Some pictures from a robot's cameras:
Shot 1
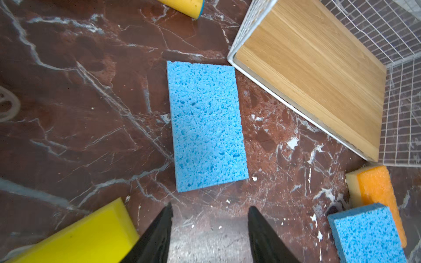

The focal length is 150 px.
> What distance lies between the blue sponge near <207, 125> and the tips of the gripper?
0.085 m
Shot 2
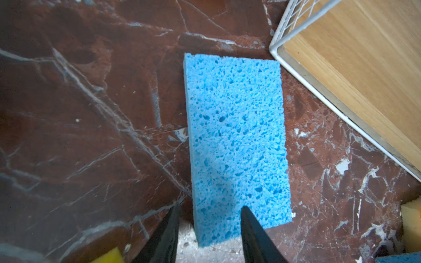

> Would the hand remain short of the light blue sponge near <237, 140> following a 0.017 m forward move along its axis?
Yep
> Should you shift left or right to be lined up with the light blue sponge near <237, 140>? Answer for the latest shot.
Right
